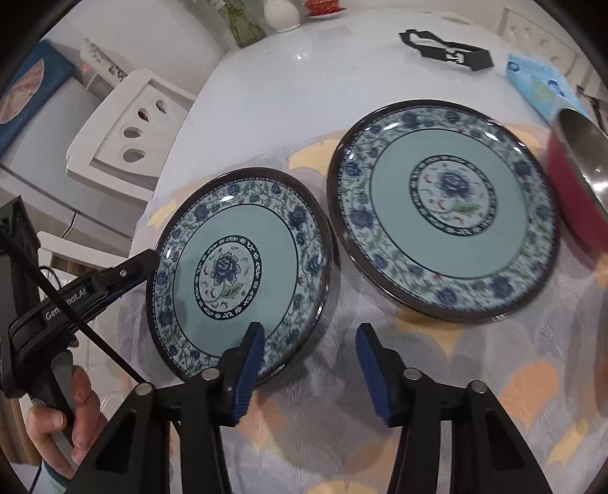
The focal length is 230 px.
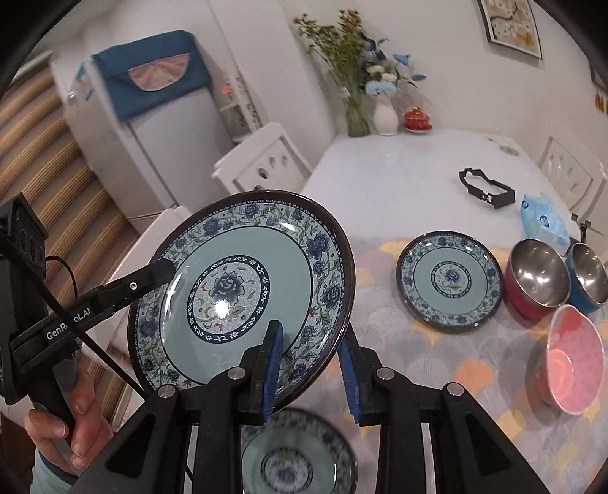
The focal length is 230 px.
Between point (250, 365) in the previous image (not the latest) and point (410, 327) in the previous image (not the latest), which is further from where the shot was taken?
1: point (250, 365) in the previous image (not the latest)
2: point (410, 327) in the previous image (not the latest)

2

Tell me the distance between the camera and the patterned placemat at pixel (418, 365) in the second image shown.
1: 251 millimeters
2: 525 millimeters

1

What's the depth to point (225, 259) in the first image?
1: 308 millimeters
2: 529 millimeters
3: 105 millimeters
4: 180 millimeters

4

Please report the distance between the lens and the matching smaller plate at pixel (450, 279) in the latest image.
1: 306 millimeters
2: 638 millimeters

1

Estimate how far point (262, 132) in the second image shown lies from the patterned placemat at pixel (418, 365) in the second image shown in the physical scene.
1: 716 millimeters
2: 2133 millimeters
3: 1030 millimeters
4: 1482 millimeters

1

